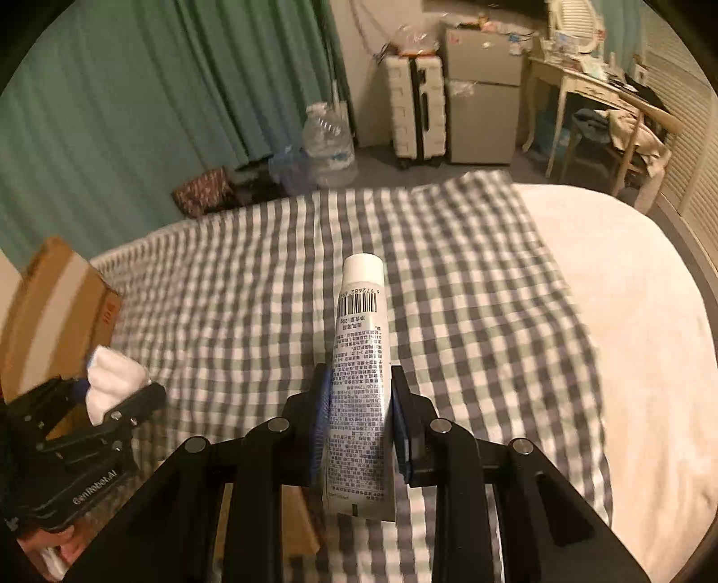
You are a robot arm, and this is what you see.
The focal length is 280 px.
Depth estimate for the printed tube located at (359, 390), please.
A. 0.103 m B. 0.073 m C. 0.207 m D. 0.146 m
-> A
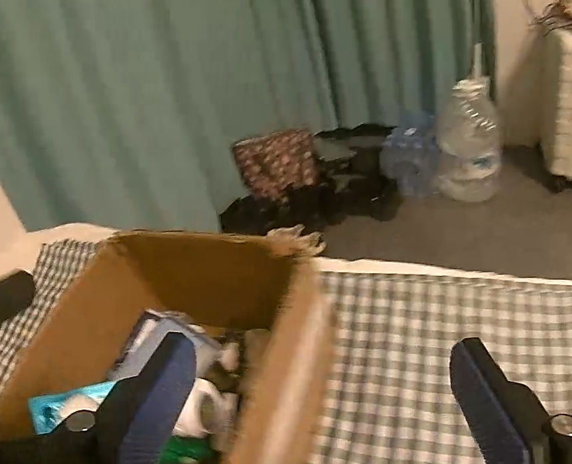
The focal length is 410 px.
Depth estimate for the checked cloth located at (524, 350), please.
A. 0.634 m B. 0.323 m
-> B
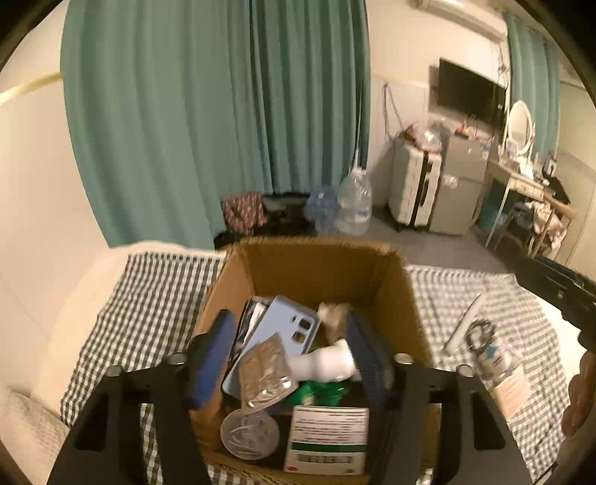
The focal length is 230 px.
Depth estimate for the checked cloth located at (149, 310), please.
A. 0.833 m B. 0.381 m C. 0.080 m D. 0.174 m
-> B
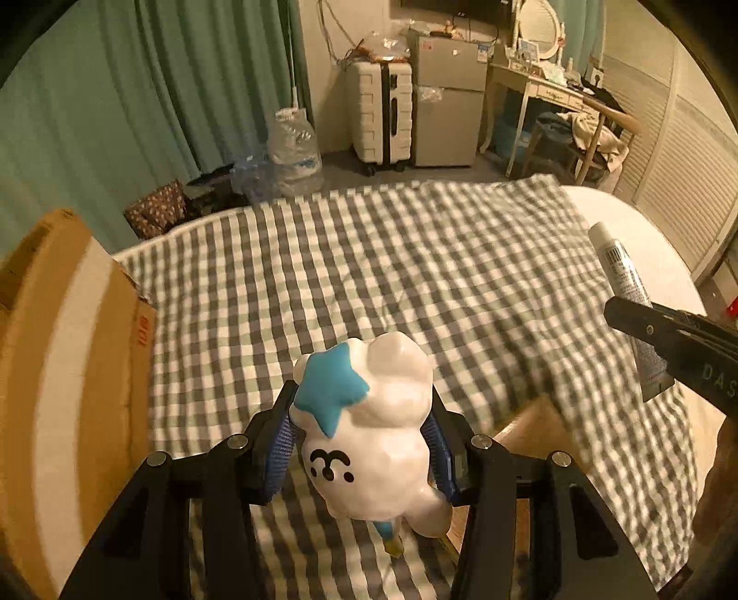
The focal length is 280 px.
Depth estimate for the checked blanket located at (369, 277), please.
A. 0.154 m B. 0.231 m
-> B
